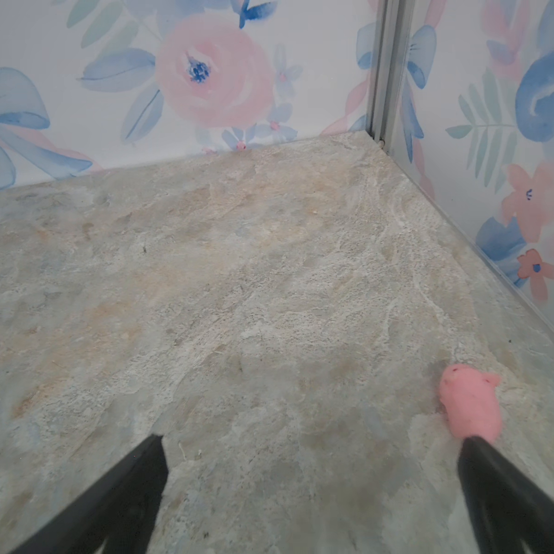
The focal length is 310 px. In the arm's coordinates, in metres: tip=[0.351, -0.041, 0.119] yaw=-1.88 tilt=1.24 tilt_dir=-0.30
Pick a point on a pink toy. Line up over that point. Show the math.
Pink toy: at (468, 397)
Spot straight below the gripper: (313, 519)
Gap right in the picture ≈ 0.095 m
Gap up in the picture ≈ 0.052 m
Picture right, in the arm's axes = (cos(yaw), sin(yaw)) = (cos(-1.88), sin(-1.88)) = (-0.304, -0.953)
Picture up, in the arm's axes = (-sin(yaw), cos(yaw)) = (0.953, -0.304)
Move = gap right × picture right + gap up × picture up = 0.095 × (-0.304, -0.953) + 0.052 × (0.953, -0.304) = (0.021, -0.106) m
Goal = tip + move = (0.351, -0.041) + (0.021, -0.106) = (0.372, -0.147) m
Distance to move = √(0.021² + (-0.106)²) = 0.108 m
Already lined up (within 0.02 m)? 0.108 ≥ 0.02, so no
